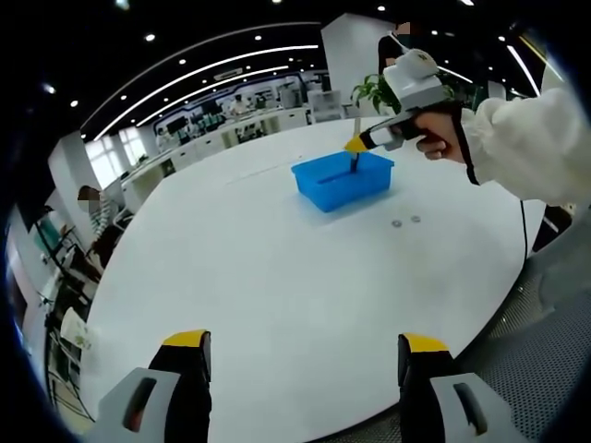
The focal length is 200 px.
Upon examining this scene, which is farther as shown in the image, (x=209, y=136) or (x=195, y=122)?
(x=195, y=122)

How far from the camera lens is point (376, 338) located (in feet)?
0.528

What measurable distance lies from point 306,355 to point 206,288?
0.166m

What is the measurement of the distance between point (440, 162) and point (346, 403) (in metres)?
0.575

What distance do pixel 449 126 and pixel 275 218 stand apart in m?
0.299

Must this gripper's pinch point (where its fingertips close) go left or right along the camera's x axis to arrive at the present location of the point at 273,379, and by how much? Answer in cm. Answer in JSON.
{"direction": "left", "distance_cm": 3.4}

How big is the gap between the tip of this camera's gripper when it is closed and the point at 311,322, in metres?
0.076

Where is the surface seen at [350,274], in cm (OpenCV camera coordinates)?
(5.2, 4.1, 22.2)

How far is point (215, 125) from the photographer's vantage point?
4.115 m

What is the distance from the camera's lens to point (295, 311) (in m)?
0.200

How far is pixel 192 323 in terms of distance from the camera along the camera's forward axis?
0.201 m

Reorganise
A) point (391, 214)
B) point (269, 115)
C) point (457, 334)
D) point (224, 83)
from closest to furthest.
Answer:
point (457, 334), point (391, 214), point (269, 115), point (224, 83)

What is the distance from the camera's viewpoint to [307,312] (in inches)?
7.74

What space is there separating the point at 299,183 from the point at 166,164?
407.6cm

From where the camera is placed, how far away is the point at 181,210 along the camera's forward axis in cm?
45.1

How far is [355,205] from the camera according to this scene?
12.65 inches

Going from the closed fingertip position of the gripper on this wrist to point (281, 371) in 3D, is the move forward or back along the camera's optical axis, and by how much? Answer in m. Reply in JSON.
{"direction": "forward", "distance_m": 0.036}

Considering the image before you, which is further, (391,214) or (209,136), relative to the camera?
(209,136)

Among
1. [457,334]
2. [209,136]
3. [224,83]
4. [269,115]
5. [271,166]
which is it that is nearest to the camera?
[457,334]

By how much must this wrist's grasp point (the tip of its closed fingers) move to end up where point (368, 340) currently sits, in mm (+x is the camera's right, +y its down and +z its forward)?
(56, 37, 46)

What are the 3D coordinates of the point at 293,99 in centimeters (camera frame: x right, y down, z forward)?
(-21.4, -227.1, 254.5)

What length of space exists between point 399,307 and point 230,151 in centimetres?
95.8

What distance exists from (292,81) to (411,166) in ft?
18.792

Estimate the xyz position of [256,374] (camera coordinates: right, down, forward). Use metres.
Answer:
(-0.048, 0.130, 0.151)

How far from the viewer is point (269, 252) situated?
27.3 cm

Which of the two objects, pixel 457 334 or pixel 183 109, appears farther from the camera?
pixel 183 109

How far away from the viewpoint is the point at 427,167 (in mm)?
402
